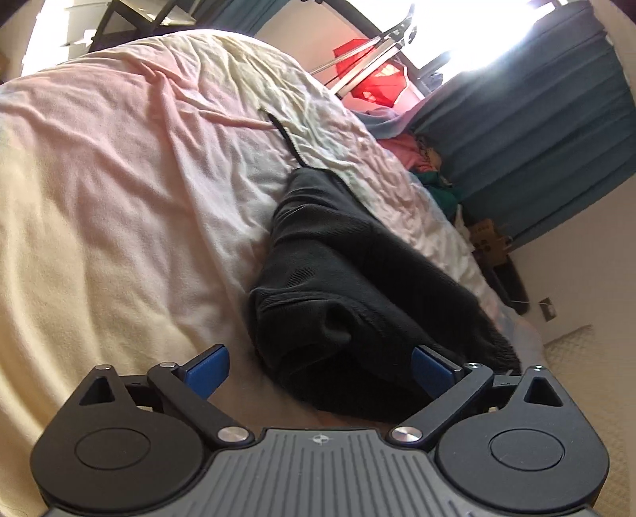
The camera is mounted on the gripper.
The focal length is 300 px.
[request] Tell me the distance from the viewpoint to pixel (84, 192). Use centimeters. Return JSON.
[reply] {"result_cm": 17.4}
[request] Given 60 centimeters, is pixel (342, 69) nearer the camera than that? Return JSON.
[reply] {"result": false}
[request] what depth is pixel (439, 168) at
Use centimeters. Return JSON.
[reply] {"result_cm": 167.3}
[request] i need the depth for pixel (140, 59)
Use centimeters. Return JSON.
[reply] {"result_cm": 25.2}
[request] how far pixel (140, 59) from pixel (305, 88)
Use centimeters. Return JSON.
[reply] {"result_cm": 40.5}
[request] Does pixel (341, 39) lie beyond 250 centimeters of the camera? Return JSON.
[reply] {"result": false}
